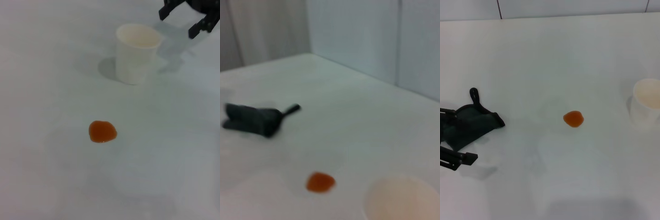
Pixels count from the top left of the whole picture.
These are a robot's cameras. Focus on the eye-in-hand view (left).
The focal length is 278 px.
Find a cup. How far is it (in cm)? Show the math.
Location: (135, 52)
Opposite edges: (137, 84), (139, 24)
Span in pixels = sqrt((139 - 137)^2 + (84 - 24)^2) = 60 px
Real span ≈ 9.8 cm
Depth = focal length * real span / span in pixels = 278 * 9.8 / 60 = 45.4 cm
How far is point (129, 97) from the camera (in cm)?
45.7
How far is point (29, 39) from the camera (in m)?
0.515
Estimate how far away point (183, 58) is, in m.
0.571
